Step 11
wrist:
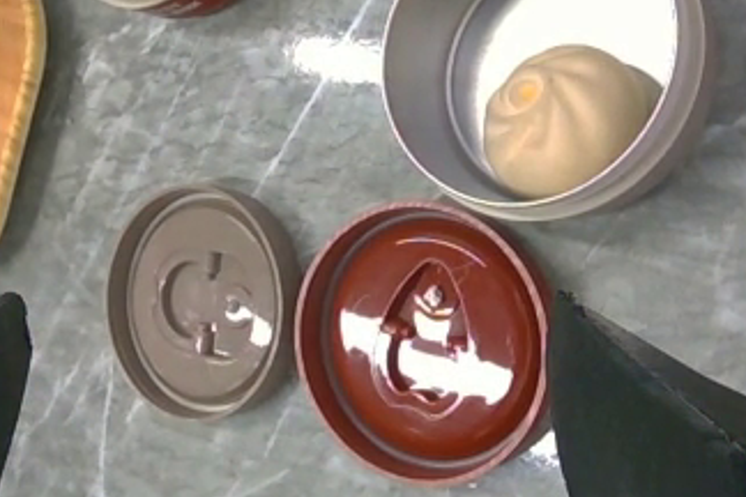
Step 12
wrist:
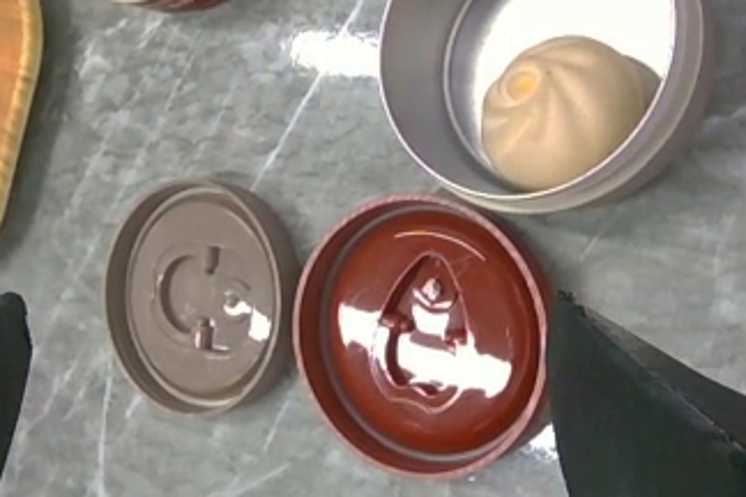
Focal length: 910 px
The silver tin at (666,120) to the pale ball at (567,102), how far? About 3.2 centimeters, straight-line.
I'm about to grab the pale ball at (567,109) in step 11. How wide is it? Close to 5.9 centimeters.
